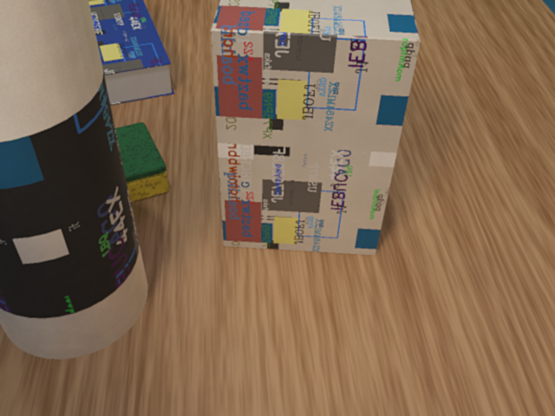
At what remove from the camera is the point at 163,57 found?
20.23 inches

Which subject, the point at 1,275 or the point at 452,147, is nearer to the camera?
the point at 1,275

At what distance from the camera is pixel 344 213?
14.71 inches

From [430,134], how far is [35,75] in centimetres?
34.9

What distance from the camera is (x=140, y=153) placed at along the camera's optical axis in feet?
1.410

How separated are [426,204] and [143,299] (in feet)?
0.697

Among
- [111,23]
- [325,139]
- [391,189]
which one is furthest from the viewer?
[111,23]

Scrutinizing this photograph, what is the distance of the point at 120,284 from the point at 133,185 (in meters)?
0.110

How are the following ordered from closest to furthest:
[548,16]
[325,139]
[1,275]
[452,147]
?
[1,275], [325,139], [452,147], [548,16]

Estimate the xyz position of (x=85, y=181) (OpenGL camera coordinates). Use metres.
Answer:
(-0.086, 0.012, -0.268)

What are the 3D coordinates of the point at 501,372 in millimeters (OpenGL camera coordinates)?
(128, -94, -340)

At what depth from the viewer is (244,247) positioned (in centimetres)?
40.2

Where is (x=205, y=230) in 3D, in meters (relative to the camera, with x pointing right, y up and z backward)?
(-0.050, -0.016, -0.413)

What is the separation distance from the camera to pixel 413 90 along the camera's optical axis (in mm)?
543

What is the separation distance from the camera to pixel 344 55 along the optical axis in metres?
0.297

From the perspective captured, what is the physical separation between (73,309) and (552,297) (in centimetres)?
28.9

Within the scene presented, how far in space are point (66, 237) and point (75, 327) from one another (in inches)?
2.68

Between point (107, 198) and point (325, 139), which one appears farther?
point (325, 139)

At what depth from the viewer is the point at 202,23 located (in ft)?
2.041

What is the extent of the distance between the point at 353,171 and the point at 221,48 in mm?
106

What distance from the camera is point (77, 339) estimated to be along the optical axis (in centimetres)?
32.9

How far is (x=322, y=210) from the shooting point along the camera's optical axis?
1.223 feet
